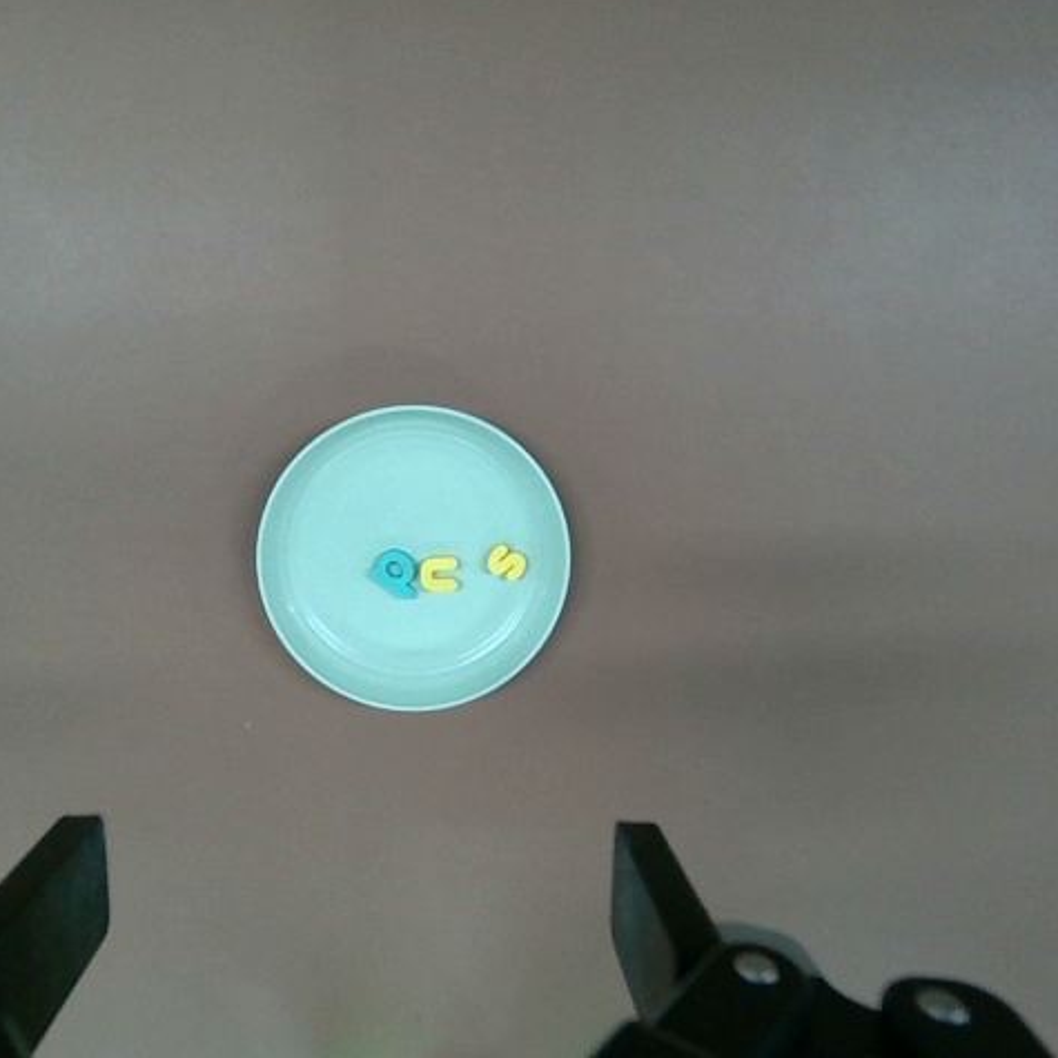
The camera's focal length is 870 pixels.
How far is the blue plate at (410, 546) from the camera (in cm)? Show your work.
True size ≈ 19.8 cm
Edge pixels: (257, 557), (569, 557)
Apparent size = 569 − 257 = 312 px
Depth = focal length × true size ÷ apparent size = 870 × 19.8 ÷ 312 = 55.2 cm
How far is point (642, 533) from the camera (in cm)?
56.5
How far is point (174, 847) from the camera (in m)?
0.611
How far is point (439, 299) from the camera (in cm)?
53.9
